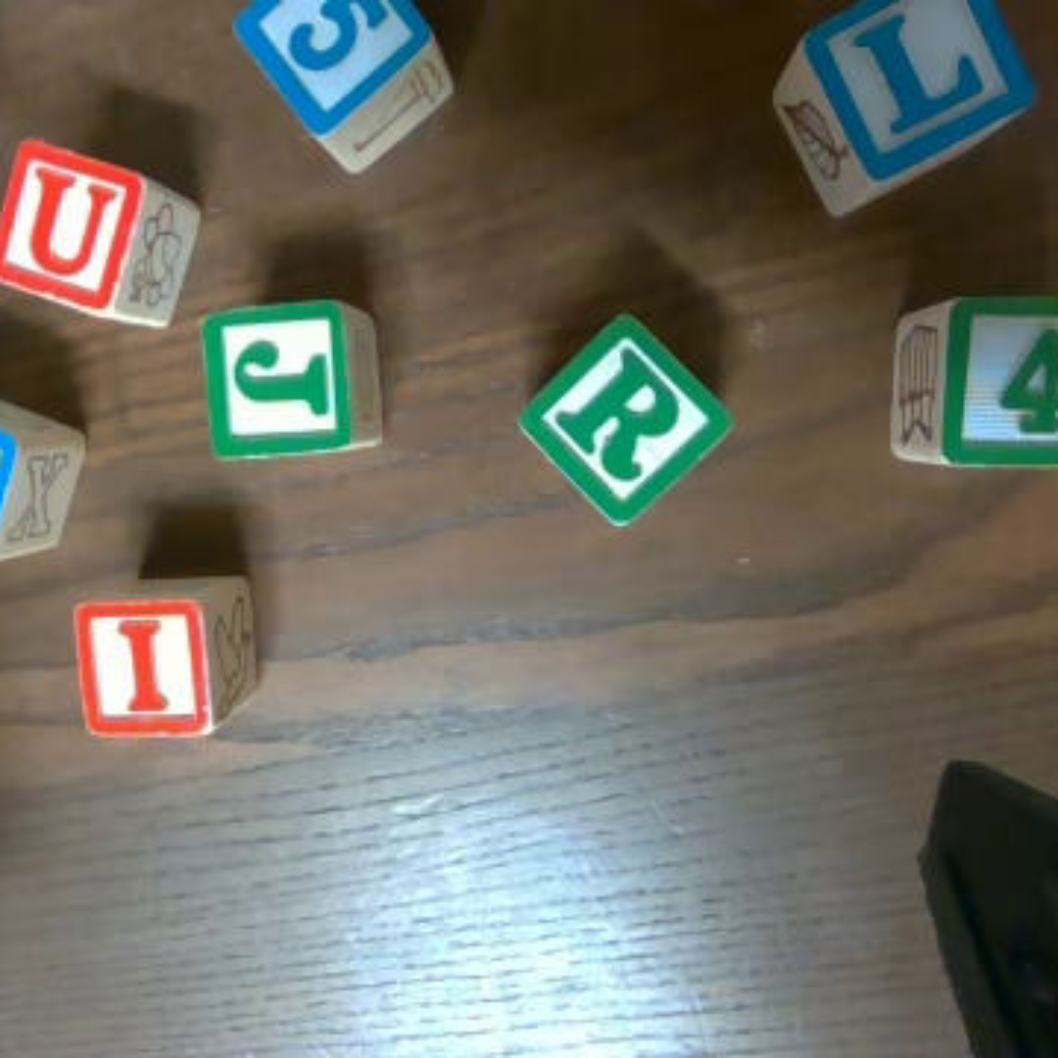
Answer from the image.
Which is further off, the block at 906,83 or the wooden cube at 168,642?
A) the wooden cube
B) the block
A
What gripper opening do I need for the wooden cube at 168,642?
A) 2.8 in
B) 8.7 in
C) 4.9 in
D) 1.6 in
D
